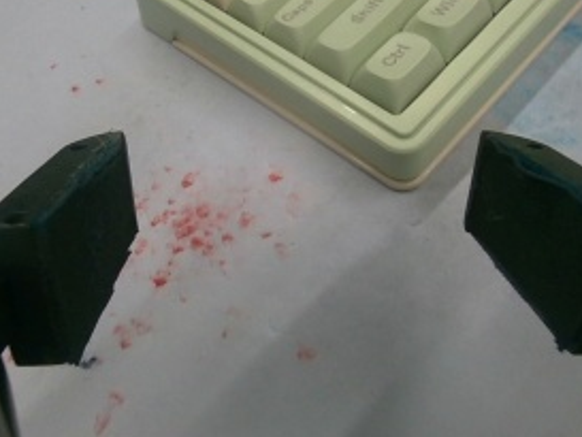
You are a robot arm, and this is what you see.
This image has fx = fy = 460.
**Question:** width of the Ctrl key at <403, 65> in mm?
**Answer:** roughly 22 mm

**Question:** Depth estimate for the keyboard at <376, 33>, please. Answer in mm.
**Answer:** roughly 137 mm

**Question:** I want to know how far the Ctrl key at <403, 65> is from the keyboard at <376, 33>. Answer in mm.
**Answer:** roughly 16 mm

**Question:** I want to know how far the Ctrl key at <403, 65> is from the camera. Answer in mm.
**Answer:** roughly 129 mm

